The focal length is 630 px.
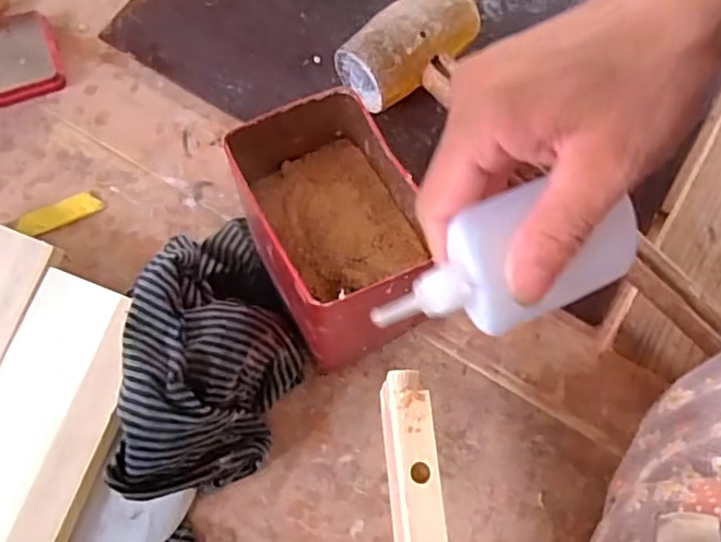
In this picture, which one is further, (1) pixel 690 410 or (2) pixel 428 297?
(1) pixel 690 410

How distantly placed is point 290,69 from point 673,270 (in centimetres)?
32.5

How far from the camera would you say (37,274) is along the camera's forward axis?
426mm

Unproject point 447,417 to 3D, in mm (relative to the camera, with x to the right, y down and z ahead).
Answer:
(59, 101, 431)

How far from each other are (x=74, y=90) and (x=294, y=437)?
32.4 centimetres

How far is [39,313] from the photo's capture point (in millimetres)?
421

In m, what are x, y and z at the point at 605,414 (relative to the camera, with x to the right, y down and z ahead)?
(0.170, 0.100, 0.437)

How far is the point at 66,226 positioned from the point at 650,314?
425 mm

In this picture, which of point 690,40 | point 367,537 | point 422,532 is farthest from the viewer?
point 367,537

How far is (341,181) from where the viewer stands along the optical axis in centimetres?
36.7

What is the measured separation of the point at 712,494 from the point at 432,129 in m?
0.32

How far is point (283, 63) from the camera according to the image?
1.675ft

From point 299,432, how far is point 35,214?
0.829ft

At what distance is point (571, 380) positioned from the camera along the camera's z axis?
0.44 metres

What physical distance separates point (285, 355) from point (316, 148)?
0.13m

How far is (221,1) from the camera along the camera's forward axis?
1.700ft

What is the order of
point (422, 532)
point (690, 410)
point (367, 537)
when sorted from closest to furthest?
point (422, 532) < point (690, 410) < point (367, 537)

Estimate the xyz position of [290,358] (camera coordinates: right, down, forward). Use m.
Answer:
(-0.045, 0.056, 0.397)

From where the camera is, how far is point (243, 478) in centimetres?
41.0

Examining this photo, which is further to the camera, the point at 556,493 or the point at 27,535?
the point at 556,493

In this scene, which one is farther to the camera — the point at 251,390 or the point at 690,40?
the point at 251,390

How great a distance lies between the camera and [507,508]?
1.360 ft

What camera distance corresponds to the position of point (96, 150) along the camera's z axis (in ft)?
1.59
